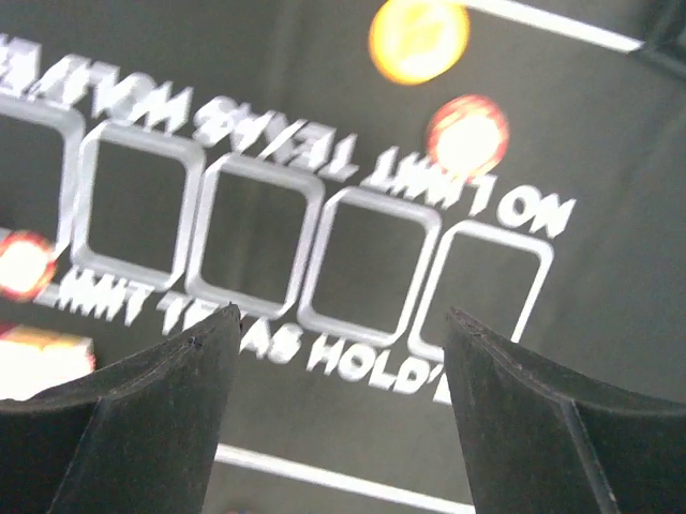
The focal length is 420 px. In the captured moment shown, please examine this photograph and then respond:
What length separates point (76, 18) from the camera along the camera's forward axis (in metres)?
0.245

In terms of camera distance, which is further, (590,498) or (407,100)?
(407,100)

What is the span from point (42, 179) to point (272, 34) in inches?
6.92

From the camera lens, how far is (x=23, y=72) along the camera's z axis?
0.832ft

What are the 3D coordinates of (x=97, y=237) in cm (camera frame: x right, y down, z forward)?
(-16.5, -1.6, 28.0)

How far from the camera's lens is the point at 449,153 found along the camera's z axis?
0.240m

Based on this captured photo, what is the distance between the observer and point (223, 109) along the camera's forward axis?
256 mm

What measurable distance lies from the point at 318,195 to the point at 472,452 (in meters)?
0.188

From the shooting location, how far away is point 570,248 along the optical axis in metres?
0.273

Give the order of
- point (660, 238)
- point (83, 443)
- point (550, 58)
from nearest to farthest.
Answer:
point (83, 443)
point (550, 58)
point (660, 238)

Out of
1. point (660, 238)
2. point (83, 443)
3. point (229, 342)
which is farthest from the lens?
point (660, 238)

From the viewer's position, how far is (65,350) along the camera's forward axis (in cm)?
29.4

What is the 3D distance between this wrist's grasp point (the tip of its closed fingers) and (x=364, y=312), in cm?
14.1

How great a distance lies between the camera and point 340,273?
28.2 centimetres

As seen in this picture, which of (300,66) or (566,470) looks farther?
(300,66)

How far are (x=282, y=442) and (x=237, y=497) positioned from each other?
6.6cm

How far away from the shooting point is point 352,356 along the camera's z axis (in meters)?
0.298

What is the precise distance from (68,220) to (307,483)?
0.260 meters

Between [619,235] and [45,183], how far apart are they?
1.229 ft

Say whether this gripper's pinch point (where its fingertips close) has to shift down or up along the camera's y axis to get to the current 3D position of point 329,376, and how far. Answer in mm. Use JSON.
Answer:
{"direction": "down", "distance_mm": 63}

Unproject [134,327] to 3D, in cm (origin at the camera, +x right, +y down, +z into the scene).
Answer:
(-14.8, 4.7, 29.7)

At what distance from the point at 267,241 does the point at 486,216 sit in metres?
0.143

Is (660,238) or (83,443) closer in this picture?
(83,443)

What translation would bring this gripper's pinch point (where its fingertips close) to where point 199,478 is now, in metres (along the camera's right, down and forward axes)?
(-0.036, 0.037, -0.039)

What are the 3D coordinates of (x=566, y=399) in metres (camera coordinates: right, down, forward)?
(0.037, 0.023, 0.069)

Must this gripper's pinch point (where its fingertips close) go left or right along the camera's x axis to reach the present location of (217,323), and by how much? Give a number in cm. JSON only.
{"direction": "left", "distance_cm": 3.6}

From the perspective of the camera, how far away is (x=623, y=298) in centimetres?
28.1
